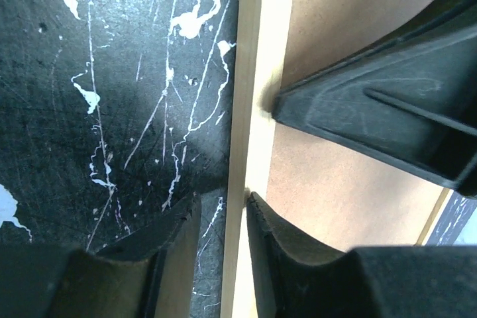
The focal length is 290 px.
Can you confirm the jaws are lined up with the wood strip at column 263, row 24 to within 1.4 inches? No
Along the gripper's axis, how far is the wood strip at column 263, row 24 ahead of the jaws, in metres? Approx. 0.029 metres
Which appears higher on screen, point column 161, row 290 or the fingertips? The fingertips
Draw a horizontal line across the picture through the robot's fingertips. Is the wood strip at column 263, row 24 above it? Yes
